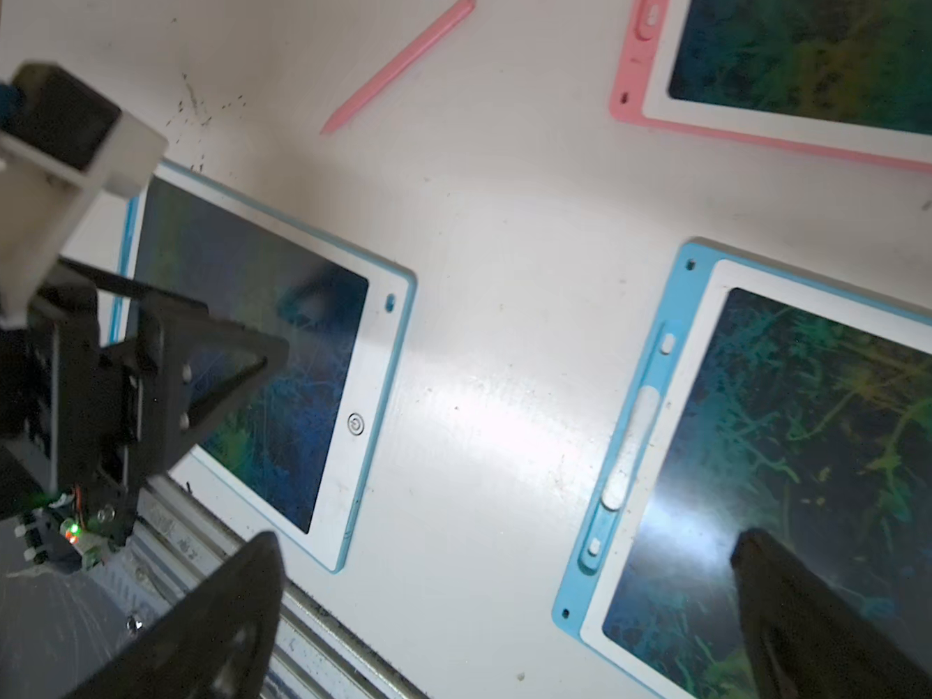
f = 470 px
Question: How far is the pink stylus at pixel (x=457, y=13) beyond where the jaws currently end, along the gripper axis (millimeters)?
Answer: 223 mm

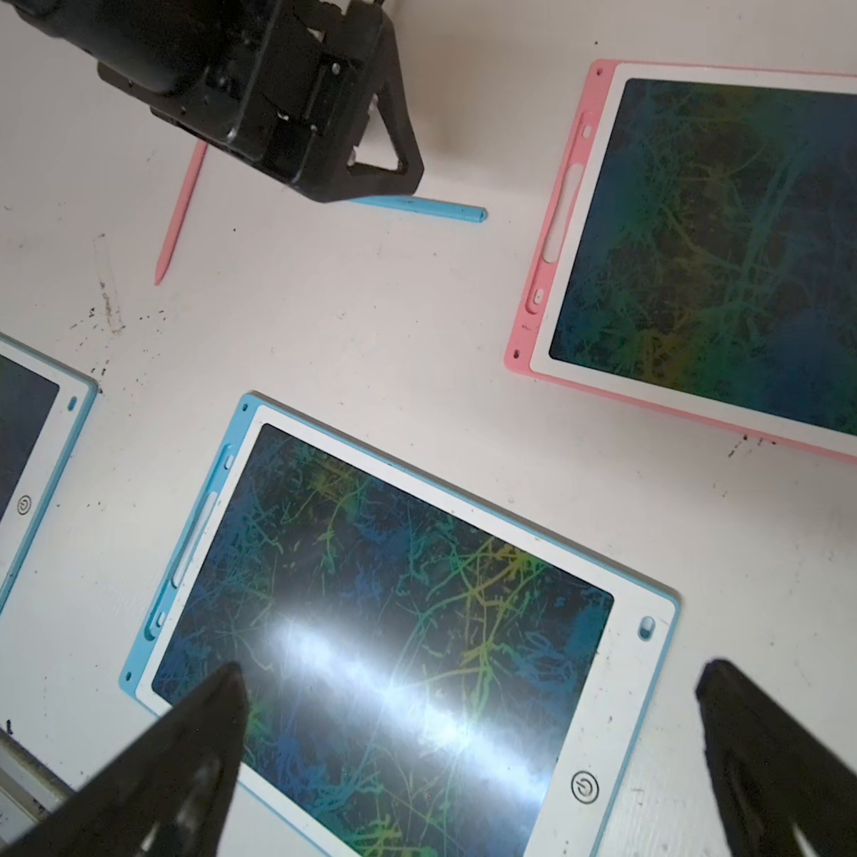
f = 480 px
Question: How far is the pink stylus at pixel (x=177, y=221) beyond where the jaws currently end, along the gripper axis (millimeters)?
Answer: 323 mm

